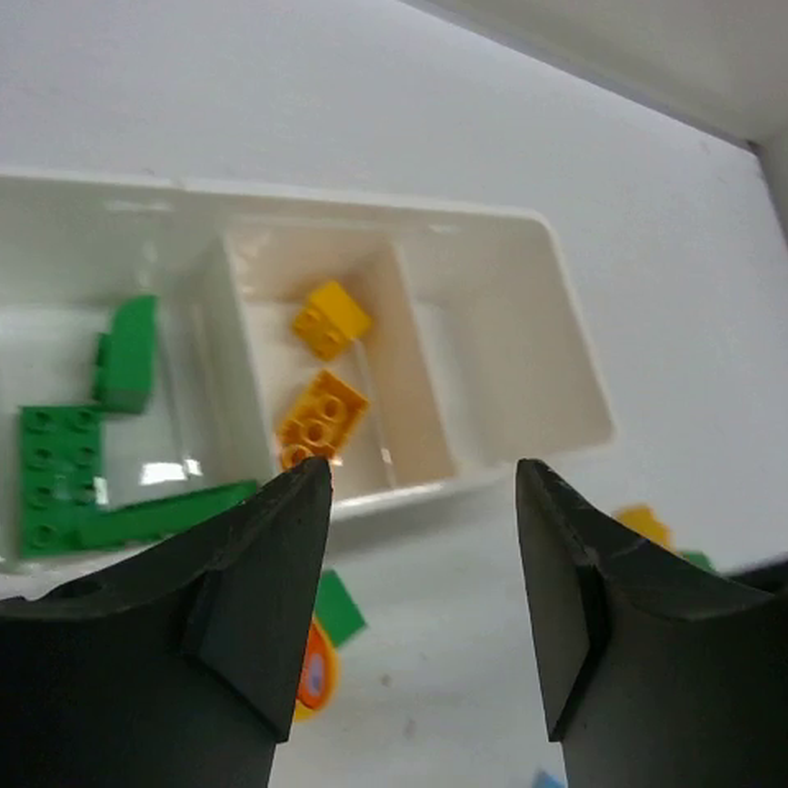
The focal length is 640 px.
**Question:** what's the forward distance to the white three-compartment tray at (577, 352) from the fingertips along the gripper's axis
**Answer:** 15.8cm

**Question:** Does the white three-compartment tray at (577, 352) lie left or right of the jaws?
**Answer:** right

